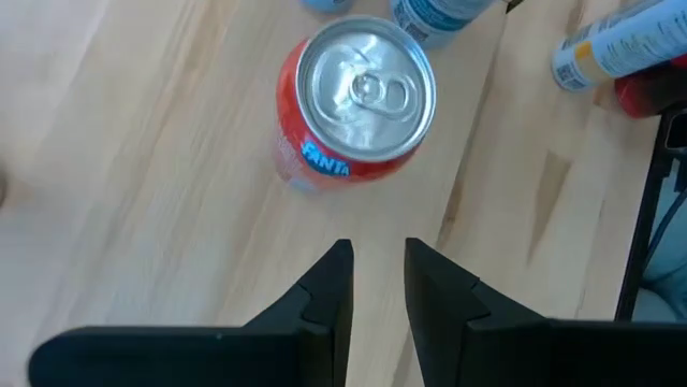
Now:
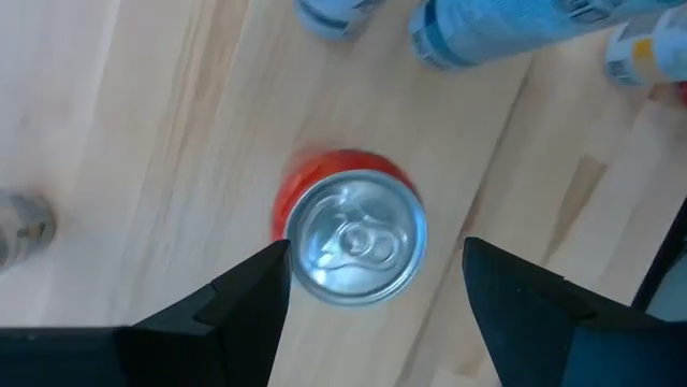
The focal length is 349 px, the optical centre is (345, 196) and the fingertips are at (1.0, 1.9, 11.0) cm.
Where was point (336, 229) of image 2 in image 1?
[346, 77]
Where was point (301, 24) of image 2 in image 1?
[292, 5]
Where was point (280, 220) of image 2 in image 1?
[289, 71]
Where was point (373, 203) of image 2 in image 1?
[378, 53]
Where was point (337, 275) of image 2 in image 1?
[353, 129]
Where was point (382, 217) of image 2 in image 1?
[389, 66]
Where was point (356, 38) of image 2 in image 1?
[345, 12]
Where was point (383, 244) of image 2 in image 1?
[396, 89]
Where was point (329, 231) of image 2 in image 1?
[339, 78]
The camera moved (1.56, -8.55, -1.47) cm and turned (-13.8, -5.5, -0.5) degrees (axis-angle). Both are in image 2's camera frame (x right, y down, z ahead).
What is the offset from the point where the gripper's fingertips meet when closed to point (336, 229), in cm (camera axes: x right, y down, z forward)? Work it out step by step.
Match in image 1: (346, 77)
Lens distortion: small
Without the rotation = (346, 77) rotated by (13.8, 5.5, 0.5) degrees = (384, -28)
Parallax in y = -28 - 229 = -257 px
Pixels from centre = -28 - 196 = -224 px
Depth = (focal length * move down - pixels from centre * move ahead) / parallax = (349 * (-8.55) - (-224) * (-1.47)) / (-257) = (-2983.95 - 329.28) / (-257) = -3313.23 / (-257) = 12.9 cm
Right of the camera = (x - centre x) * depth / focal length = (336 - 345) * 12.9 / 349 = -0.3 cm
Down from the camera = (y - centre y) * depth / focal length = (229 - 196) * 12.9 / 349 = 1.2 cm
Offset = (right, down, depth) - fingertips = (-0.3, 1.2, 12.9) - (1.0, 1.9, 11.0) = (-1.3, -0.7, 1.9) cm
Is that point where the fingertips would close? no
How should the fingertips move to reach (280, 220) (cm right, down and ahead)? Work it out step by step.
Match in image 1: (289, 71)
Lens distortion: small
Without the rotation = (289, 71) rotated by (13.8, 5.5, 0.5) degrees = (320, -33)
Parallax in y = -33 - 220 = -253 px
Pixels from centre = -33 - 196 = -229 px
Depth = (focal length * move down - pixels from centre * move ahead) / parallax = (349 * (-8.55) - (-229) * (-1.47)) / (-253) = (-2983.95 - 336.63) / (-253) = -3320.58 / (-253) = 13.1 cm
Right of the camera = (x - centre x) * depth / focal length = (280 - 345) * 13.1 / 349 = -2.4 cm
Down from the camera = (y - centre y) * depth / focal length = (220 - 196) * 13.1 / 349 = 0.9 cm
Offset = (right, down, depth) - fingertips = (-2.4, 0.9, 13.1) - (1.0, 1.9, 11.0) = (-3.4, -1.0, 2.1) cm
Is that point where the fingertips would close? no
